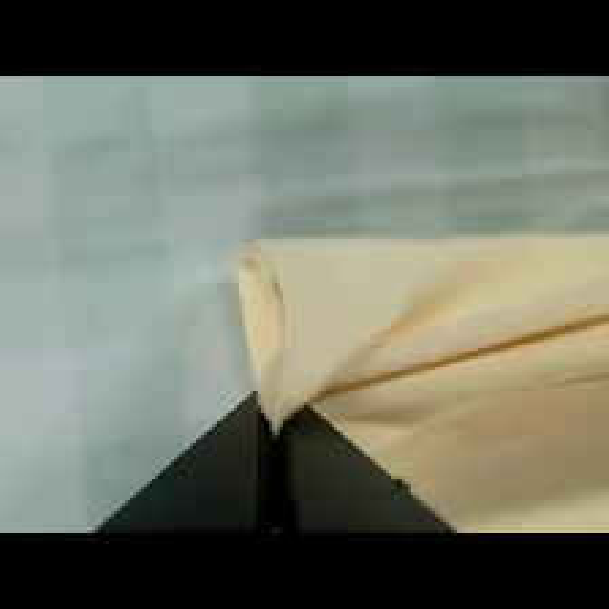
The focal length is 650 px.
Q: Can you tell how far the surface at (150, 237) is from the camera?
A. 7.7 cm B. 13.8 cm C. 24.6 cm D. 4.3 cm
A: C
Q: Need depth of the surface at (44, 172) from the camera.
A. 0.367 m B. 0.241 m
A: B
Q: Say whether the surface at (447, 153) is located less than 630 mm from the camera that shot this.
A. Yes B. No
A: A
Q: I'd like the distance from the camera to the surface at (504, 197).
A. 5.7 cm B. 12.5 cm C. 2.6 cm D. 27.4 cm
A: D
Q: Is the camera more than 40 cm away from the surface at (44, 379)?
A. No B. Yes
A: A
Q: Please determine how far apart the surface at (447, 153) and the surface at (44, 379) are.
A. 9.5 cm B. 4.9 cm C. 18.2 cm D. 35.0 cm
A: C
